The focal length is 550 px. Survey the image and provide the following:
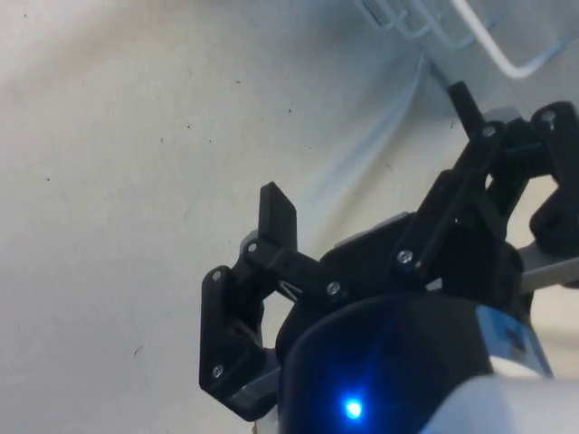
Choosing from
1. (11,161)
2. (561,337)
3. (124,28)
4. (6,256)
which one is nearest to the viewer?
(124,28)

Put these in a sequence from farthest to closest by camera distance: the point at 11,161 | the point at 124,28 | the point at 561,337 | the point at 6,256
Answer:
the point at 561,337
the point at 6,256
the point at 11,161
the point at 124,28

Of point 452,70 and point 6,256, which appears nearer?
point 452,70

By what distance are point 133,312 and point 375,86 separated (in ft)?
1.175

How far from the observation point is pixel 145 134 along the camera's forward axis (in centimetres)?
53.7

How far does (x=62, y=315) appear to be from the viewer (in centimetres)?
60.9

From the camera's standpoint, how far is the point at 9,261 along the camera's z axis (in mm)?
575

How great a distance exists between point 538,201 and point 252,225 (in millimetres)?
320

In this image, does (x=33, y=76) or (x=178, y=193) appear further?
(x=178, y=193)

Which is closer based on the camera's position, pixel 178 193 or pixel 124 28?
pixel 124 28

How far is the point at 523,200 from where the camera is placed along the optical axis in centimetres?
61.7

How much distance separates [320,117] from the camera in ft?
1.811

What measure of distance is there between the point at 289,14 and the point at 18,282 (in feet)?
1.281

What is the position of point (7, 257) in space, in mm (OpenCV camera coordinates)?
(-293, 32, 573)

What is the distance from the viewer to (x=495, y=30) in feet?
1.018

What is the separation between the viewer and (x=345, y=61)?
53.3 centimetres

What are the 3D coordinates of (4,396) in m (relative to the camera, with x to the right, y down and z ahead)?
(-0.335, 0.198, 0.645)

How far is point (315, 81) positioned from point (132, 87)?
0.569ft

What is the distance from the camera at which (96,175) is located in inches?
21.59

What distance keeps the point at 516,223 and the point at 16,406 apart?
0.618 m

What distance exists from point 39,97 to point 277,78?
0.221m

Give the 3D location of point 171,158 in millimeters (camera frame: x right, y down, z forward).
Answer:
(-120, -68, 551)

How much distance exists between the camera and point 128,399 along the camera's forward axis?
0.666 m
